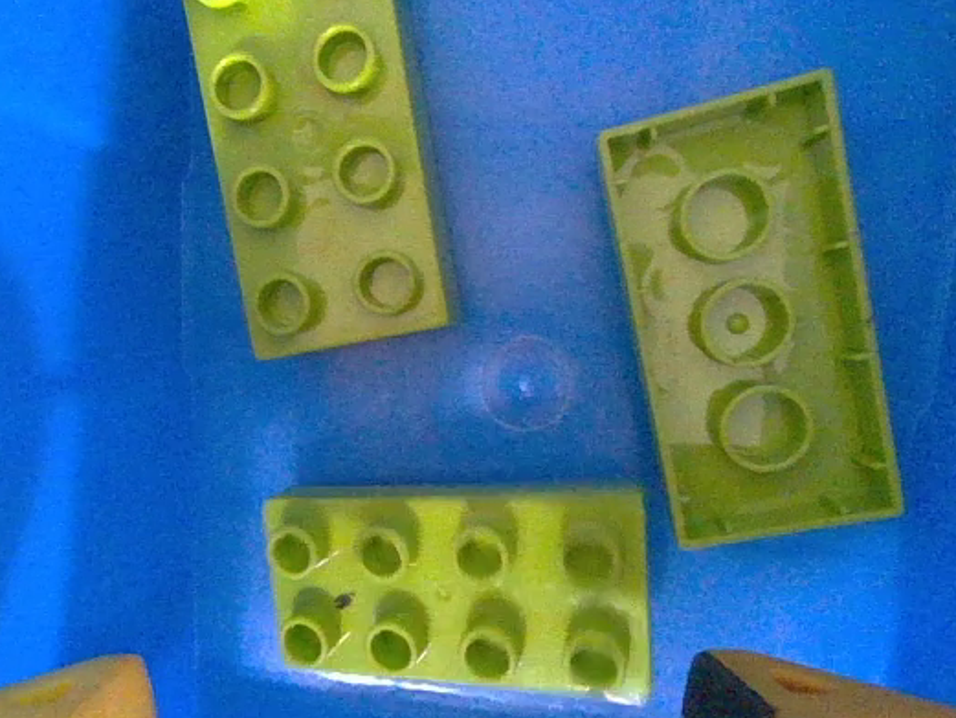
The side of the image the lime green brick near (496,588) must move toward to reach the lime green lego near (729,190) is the right.
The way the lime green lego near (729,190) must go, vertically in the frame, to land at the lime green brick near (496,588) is down.
